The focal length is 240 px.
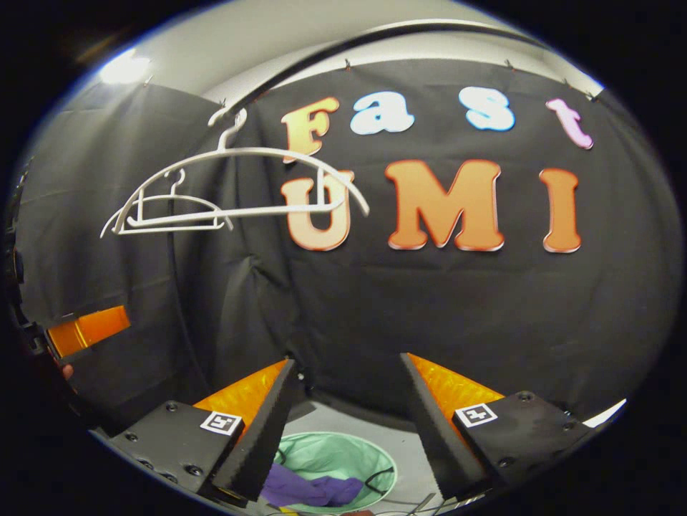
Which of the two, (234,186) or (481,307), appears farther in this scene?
(234,186)

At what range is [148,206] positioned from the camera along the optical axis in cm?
67.1

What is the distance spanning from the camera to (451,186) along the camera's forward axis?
65.9cm

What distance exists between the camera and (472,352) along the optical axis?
0.641m

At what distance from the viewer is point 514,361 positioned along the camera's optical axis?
0.557 m

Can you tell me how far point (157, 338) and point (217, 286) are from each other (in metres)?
0.403

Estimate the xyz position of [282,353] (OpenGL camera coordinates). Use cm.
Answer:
(-32.2, -57.1, -108.3)

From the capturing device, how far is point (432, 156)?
0.681 m

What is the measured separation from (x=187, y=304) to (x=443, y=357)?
1049 mm

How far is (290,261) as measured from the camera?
1028 millimetres

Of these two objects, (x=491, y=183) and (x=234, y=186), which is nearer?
(x=491, y=183)

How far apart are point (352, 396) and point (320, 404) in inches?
9.63

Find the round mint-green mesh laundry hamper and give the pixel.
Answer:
[348, 453]

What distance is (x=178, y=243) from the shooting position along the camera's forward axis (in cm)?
77.3

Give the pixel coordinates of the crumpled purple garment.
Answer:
(309, 491)

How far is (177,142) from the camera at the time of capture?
685 millimetres

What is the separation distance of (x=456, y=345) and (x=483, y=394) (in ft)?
2.369

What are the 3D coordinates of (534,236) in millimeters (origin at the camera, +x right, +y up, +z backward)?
(602, 80, -531)
